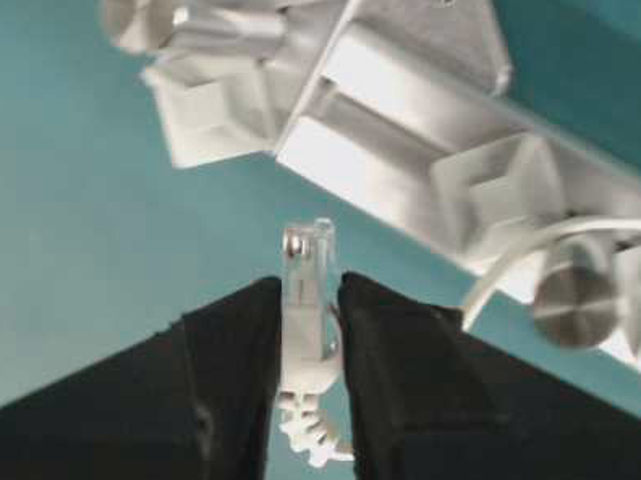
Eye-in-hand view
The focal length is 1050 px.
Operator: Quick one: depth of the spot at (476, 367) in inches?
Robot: 4.1 inches
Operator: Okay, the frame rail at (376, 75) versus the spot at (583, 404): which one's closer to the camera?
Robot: The spot at (583, 404)
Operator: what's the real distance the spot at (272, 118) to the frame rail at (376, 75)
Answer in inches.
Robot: 0.8 inches
